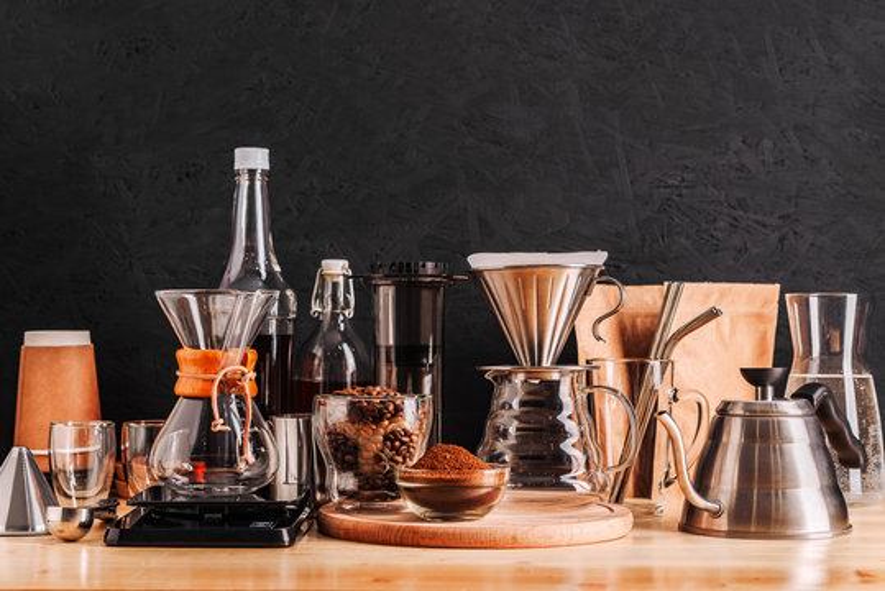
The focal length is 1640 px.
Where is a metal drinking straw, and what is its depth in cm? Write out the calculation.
Position in the image: (647, 388)
Endpoints: (618, 501), (675, 281)
Span in pixels = √((675 - 618)² + (501 - 281)²) = 227 px
Physical span ≈ 22.7 cm
Distance from the camera = focal length × physical span / span in pixels = 1640 × 22.7 / 227 = 164.0 cm
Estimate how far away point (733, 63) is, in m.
1.80
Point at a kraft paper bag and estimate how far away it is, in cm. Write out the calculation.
Position in the image: (690, 357)
Endpoints: (598, 429), (777, 284)
Span in pixels = √((777 - 598)² + (429 - 284)²) = 230 px
Physical span ≈ 23.9 cm
Distance from the camera = focal length × physical span / span in pixels = 1640 × 23.9 / 230 = 170.4 cm
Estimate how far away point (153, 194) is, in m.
1.81
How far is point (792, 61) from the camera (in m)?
1.80
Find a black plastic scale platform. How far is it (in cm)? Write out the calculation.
Position in the image: (209, 521)
Endpoints: (109, 526), (309, 521)
Span in pixels = √((309 - 109)² + (526 - 521)²) = 200 px
Physical span ≈ 17.6 cm
Distance from the camera = focal length × physical span / span in pixels = 1640 × 17.6 / 200 = 144.3 cm
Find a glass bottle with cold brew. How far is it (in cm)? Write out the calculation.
Position in the image: (263, 276)
Endpoints: (243, 148), (279, 411)
Span in pixels = √((279 - 243)² + (411 - 148)²) = 265 px
Physical span ≈ 27.0 cm
Distance from the camera = focal length × physical span / span in pixels = 1640 × 27.0 / 265 = 167.1 cm
